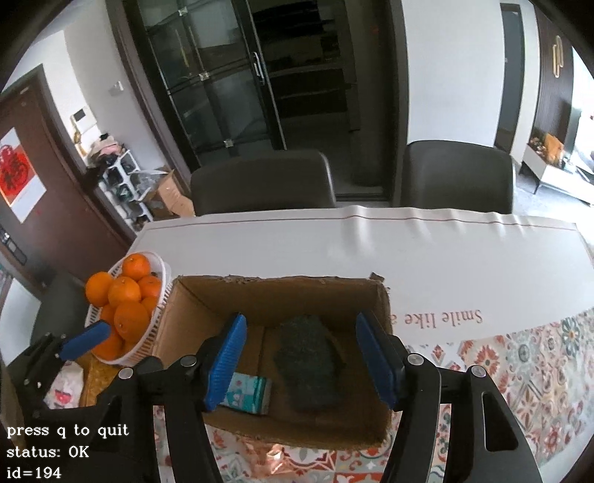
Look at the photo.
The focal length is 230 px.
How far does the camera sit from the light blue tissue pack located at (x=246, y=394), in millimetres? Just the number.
247
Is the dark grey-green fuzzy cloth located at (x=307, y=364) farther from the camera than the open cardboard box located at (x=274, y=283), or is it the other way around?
dark grey-green fuzzy cloth
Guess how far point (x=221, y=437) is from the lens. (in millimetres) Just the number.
244
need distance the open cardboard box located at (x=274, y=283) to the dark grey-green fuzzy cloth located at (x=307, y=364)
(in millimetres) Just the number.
116
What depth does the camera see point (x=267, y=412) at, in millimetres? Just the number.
255
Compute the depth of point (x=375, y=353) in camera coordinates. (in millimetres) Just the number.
86
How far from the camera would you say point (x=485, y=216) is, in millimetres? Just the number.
394
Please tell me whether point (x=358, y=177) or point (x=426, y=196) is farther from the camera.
point (x=358, y=177)
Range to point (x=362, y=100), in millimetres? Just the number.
1103
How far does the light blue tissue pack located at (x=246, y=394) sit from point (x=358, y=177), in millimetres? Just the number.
1600
